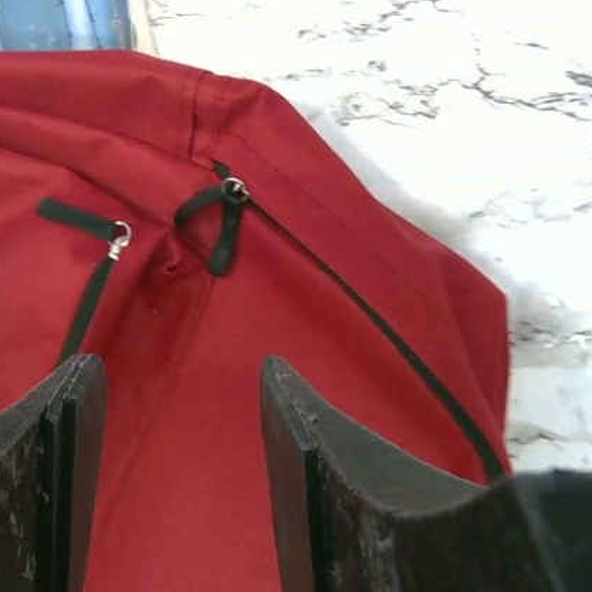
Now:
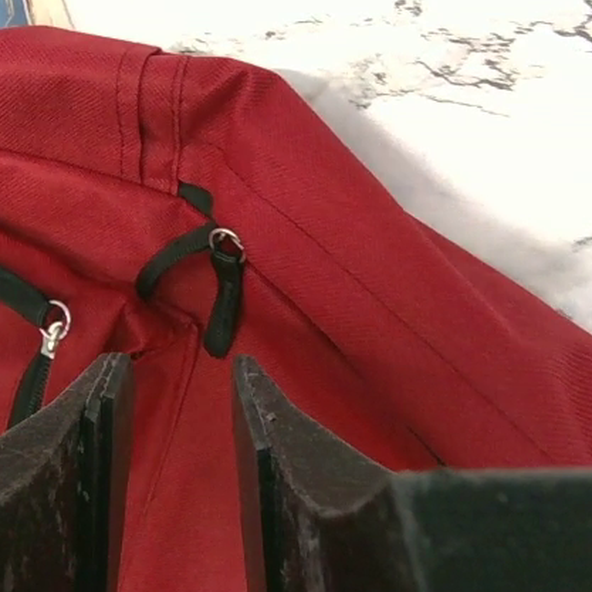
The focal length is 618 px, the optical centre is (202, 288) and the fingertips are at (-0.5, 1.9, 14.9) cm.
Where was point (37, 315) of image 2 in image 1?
[106, 234]
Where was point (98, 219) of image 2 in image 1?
[156, 180]
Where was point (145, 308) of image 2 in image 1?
[180, 237]
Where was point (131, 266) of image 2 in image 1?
[173, 210]
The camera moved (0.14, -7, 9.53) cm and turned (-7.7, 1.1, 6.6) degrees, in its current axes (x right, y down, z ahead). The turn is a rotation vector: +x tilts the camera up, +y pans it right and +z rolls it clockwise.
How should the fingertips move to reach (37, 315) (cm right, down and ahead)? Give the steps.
Match in image 1: (106, 234)
Lens distortion: small
Corrected for the turn = (106, 234) rotated by (7.7, -1.1, -6.6) degrees = (81, 161)
Parallax in y = 161 - 315 = -154 px
Pixels from centre = 161 - 288 = -127 px
Depth = (focal length * move down - pixels from centre * move ahead) / parallax = (618 * (-7) - (-127) * 9.53) / (-154) = (-4326 - (-1210.31)) / (-154) = -3115.69 / (-154) = 20.2 cm
Right of the camera = (x - centre x) * depth / focal length = (37 - 202) * 20.2 / 618 = -5.4 cm
Down from the camera = (y - centre y) * depth / focal length = (315 - 288) * 20.2 / 618 = 0.9 cm
Offset = (right, down, depth) - fingertips = (-5.4, 0.9, 20.2) - (-0.5, 1.9, 14.9) = (-4.9, -1.0, 5.3) cm
Between the fingers? no
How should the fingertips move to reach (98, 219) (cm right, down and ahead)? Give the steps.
Match in image 1: (156, 180)
Lens distortion: small
Corrected for the turn = (156, 180) rotated by (7.7, -1.1, -6.6) degrees = (125, 99)
Parallax in y = 99 - 219 = -120 px
Pixels from centre = 99 - 288 = -189 px
Depth = (focal length * move down - pixels from centre * move ahead) / parallax = (618 * (-7) - (-189) * 9.53) / (-120) = (-4326 - (-1801.17)) / (-120) = -2524.83 / (-120) = 21.0 cm
Right of the camera = (x - centre x) * depth / focal length = (98 - 202) * 21.0 / 618 = -3.5 cm
Down from the camera = (y - centre y) * depth / focal length = (219 - 288) * 21.0 / 618 = -2.3 cm
Offset = (right, down, depth) - fingertips = (-3.5, -2.3, 21.0) - (-0.5, 1.9, 14.9) = (-3.0, -4.2, 6.1) cm
Between the fingers? no
